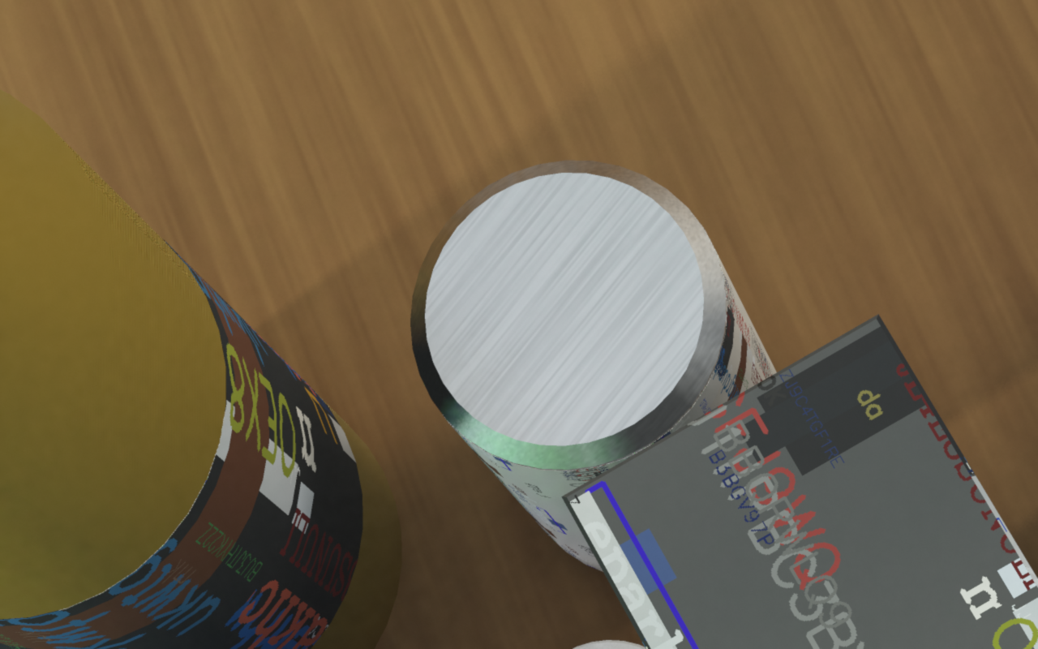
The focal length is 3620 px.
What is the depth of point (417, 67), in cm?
89.3
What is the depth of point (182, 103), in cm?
90.3
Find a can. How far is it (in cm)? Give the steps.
Location: (576, 328)
Opposite edges: (475, 453), (689, 210)
Span in pixels = sqrt((689 - 475)**2 + (453 - 210)**2) = 324 px
Actual span ~ 6.6 cm
Depth = focal length * actual span / span in pixels = 3620 * 6.6 / 324 = 73.7 cm
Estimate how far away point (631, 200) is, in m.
0.743
